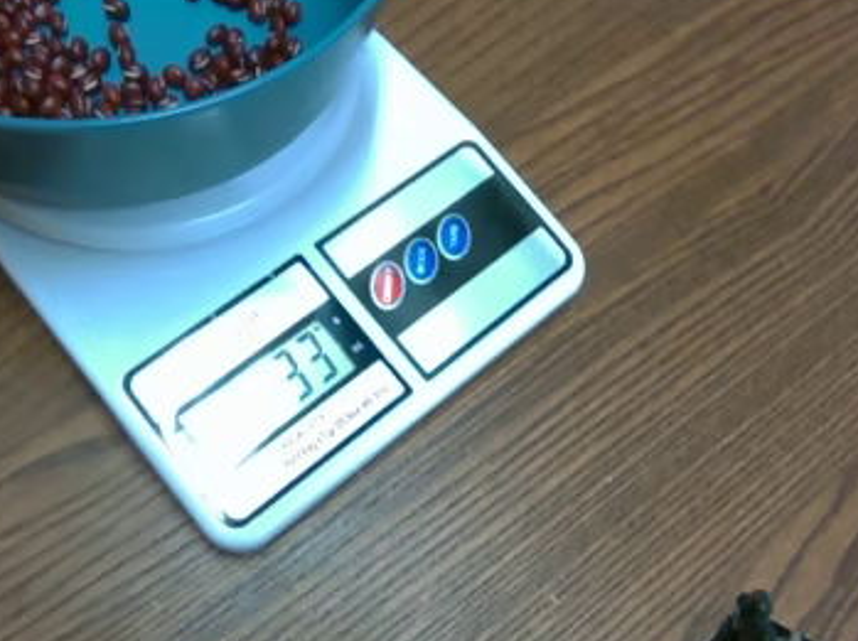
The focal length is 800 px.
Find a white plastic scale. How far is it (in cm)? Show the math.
Position in the image: (274, 313)
Edge pixels: (79, 366), (437, 90)
Apparent span = sqrt((437 - 79)^2 + (366 - 90)^2) = 452 px
Physical span: about 15.0 cm
Depth = focal length * physical span / apparent span = 800 * 15.0 / 452 = 26.5 cm
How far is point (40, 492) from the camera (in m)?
0.24
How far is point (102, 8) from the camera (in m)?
0.25
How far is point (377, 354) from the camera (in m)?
0.24
